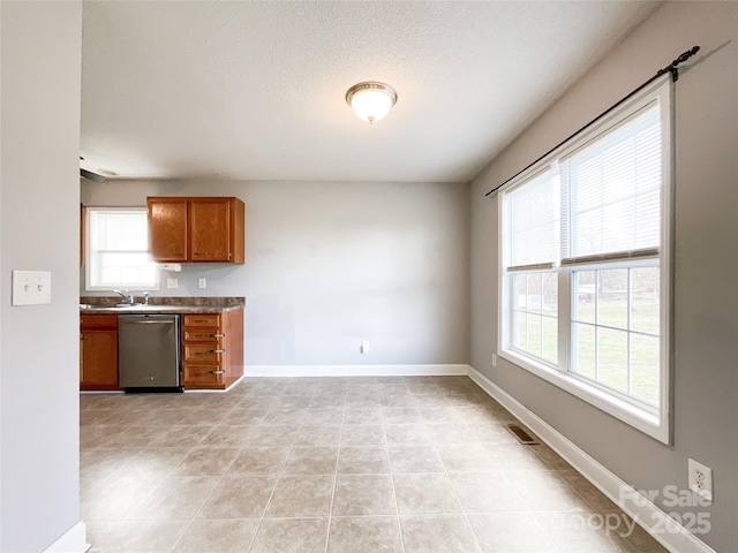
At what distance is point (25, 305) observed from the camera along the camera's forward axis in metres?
1.09

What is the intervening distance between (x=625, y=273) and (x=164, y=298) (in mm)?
4515

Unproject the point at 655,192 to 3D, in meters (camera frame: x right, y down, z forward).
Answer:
(1.35, -0.39, 1.46)

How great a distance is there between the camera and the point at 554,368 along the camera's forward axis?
2.27 meters

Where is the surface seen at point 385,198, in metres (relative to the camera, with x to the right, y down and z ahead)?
(0.21, -0.99, 3.93)

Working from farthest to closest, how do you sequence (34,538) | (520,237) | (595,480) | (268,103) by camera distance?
(520,237) > (268,103) > (595,480) > (34,538)

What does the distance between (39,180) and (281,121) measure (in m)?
1.65

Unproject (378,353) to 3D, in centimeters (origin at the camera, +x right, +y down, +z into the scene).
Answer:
(12, 97, 391)

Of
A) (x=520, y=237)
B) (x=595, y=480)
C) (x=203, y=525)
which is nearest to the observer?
(x=203, y=525)

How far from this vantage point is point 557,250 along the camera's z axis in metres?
2.20

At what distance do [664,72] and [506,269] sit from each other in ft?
6.04

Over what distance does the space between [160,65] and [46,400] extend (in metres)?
1.81

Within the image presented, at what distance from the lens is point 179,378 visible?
3.22 m

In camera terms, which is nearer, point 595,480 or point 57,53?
point 57,53

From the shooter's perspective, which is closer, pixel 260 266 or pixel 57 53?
pixel 57 53

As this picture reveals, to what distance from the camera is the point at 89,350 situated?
10.5 ft

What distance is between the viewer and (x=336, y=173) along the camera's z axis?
11.9 ft

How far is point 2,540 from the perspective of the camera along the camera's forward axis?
101cm

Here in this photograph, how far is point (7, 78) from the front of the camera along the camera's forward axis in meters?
1.02

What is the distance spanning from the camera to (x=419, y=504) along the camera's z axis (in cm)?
160

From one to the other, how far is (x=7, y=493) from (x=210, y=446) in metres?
1.26

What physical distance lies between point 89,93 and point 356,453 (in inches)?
118

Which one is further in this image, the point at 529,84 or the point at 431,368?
the point at 431,368
